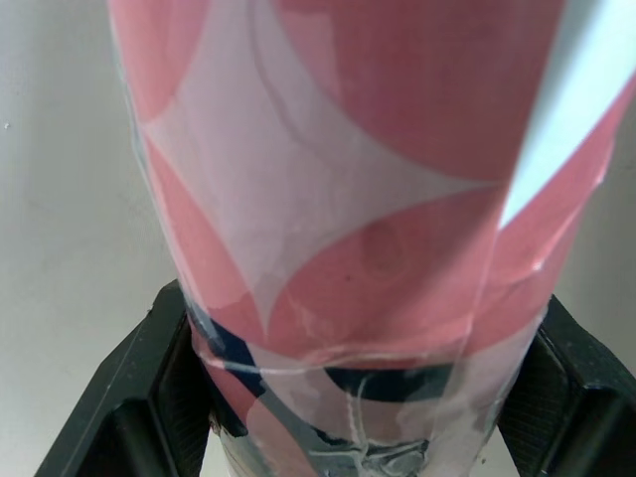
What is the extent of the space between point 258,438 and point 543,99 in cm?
6.5

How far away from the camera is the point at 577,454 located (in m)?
0.06

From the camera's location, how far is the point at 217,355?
0.06m

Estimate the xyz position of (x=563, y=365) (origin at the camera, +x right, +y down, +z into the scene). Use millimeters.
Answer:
(39, 20, 61)

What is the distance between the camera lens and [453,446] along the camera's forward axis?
0.07 metres

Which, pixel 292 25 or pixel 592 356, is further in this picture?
pixel 592 356

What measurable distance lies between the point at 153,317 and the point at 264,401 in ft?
0.09

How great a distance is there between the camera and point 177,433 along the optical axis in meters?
0.07

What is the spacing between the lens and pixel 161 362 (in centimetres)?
6.2

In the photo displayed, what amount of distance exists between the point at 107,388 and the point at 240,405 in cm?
2.1

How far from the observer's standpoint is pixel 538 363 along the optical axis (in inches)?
2.57

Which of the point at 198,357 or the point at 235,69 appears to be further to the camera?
the point at 198,357

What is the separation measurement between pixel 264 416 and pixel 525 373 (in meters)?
0.05

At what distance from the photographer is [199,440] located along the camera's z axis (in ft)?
0.24

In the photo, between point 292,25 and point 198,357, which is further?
point 198,357

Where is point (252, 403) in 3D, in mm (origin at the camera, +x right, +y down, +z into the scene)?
(-10, 26, 61)

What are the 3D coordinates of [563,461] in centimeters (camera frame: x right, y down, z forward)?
(4.0, 3.6, 6.2)

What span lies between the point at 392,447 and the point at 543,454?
2.7 cm

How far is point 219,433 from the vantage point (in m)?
0.08

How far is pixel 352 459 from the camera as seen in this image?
0.06 meters
